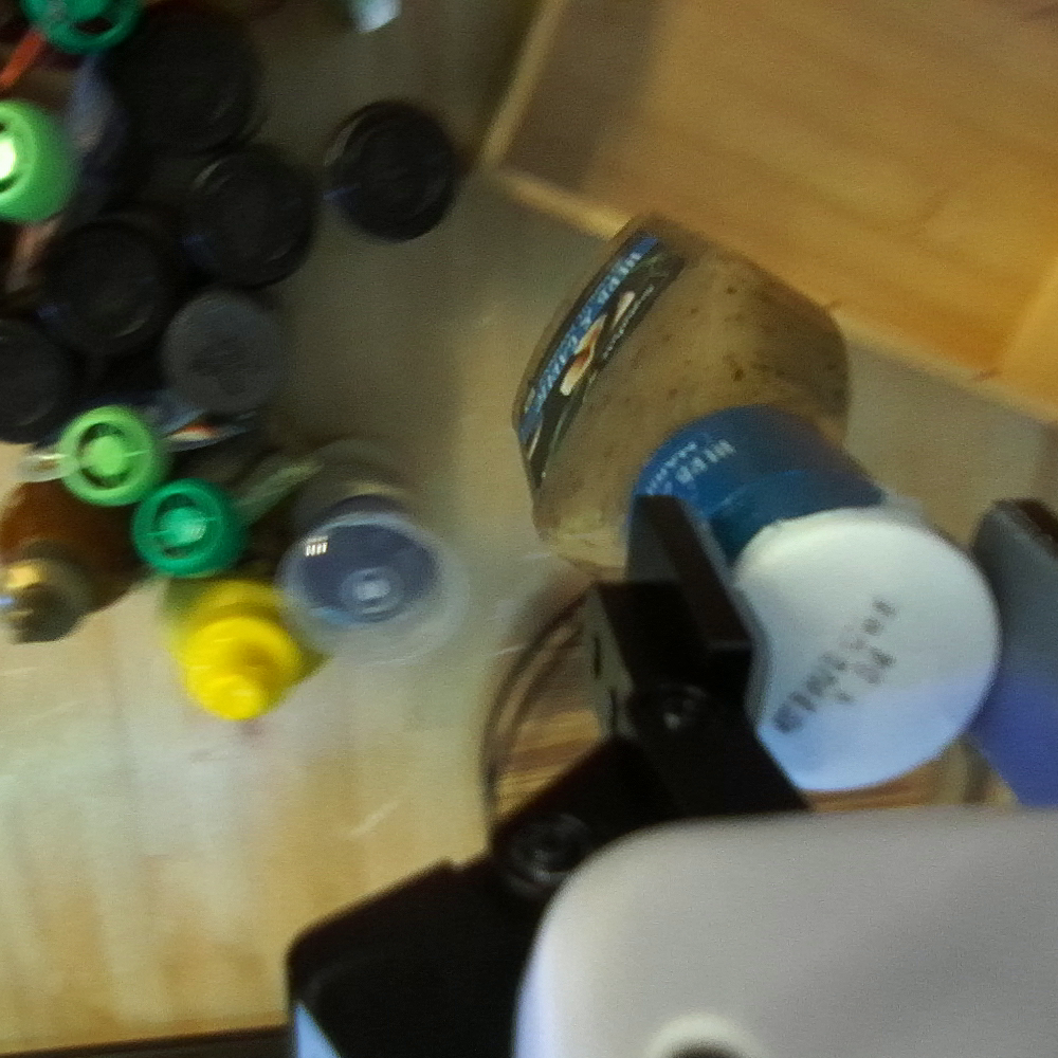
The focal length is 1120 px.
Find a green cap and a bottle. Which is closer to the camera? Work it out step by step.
Green cap: at (8, 152), depth ≈ 31.9 cm
Bottle: at (241, 656), depth ≈ 38.6 cm
Depths: 31.9 < 38.6
Answer: green cap
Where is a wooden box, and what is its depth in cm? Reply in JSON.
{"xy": [1045, 180], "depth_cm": 47.5}
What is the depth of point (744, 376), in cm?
21.7
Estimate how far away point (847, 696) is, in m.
0.144
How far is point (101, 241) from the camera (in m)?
0.369
